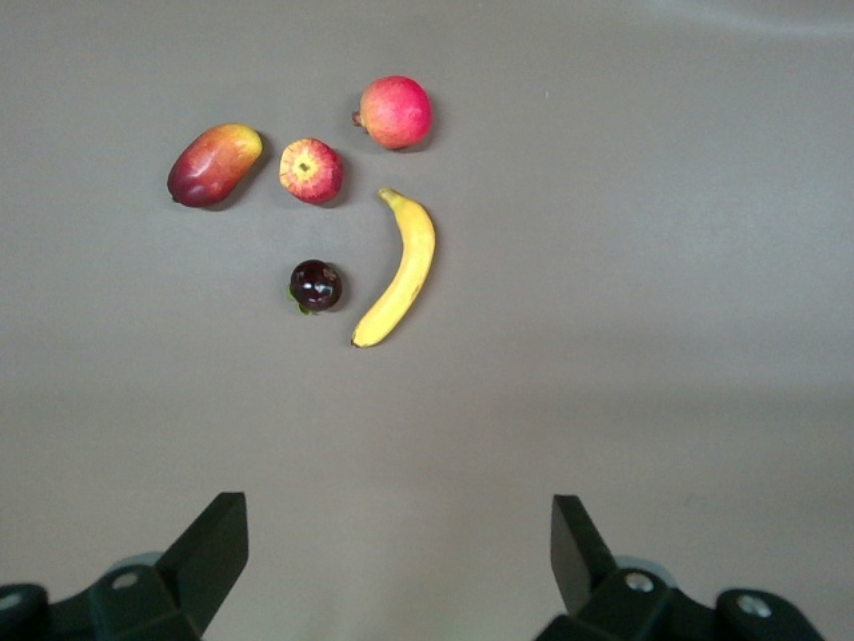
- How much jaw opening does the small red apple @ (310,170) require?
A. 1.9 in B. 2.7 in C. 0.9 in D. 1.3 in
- B.
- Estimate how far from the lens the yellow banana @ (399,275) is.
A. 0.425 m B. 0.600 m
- B.
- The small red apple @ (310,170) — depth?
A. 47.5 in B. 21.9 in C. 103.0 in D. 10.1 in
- B.
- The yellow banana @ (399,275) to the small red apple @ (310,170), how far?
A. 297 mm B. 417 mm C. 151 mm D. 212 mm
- C.
